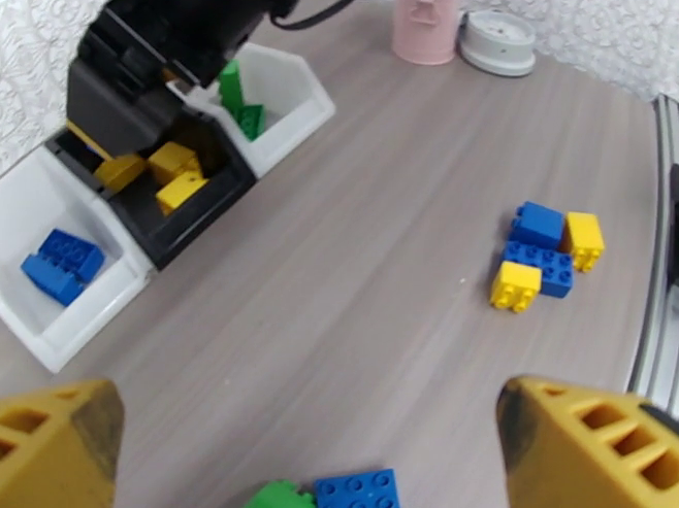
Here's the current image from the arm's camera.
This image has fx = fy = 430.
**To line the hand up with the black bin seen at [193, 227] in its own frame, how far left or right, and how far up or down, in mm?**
Left: 87 millimeters / down: 90 millimeters.

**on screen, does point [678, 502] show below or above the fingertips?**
Below.

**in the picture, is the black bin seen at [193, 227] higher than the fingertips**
Yes.

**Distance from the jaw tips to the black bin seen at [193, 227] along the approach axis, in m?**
0.236 meters.

